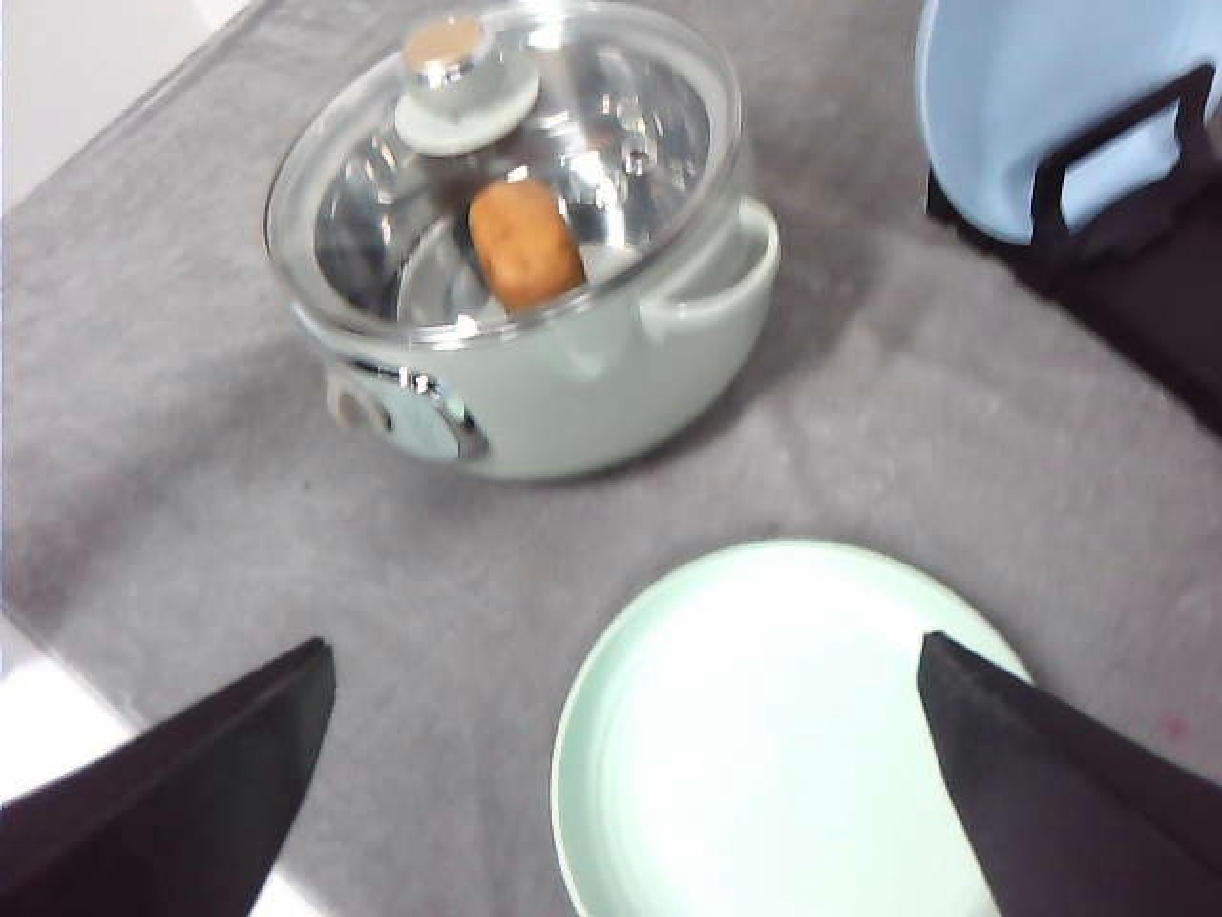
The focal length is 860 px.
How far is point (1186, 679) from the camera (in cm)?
35.2
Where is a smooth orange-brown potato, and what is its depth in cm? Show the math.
Location: (527, 253)
Endpoints: (480, 260), (564, 223)
Size in pixels = √((564 - 480)² + (260 - 223)²) = 92 px
Actual size ≈ 4.8 cm
Depth = focal length · actual size / size in pixels = 860 · 4.8 / 92 = 44.9 cm
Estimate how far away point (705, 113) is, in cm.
41.2
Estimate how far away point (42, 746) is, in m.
0.464
